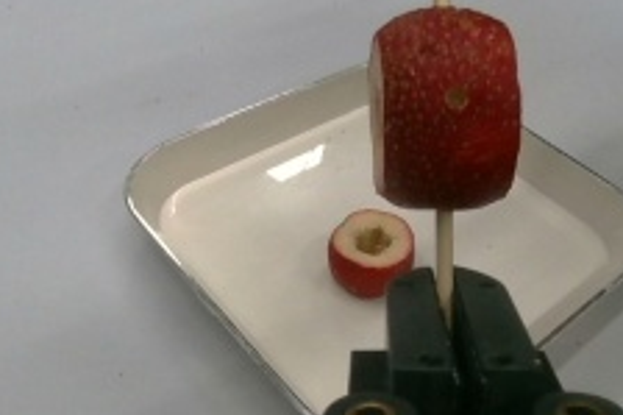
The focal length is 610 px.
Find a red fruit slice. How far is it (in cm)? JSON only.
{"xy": [446, 93], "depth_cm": 8.5}
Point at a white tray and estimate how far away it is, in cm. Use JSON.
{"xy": [246, 190], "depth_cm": 23.9}
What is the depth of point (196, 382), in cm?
18.5
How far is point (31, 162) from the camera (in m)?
0.242
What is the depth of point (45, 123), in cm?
25.8
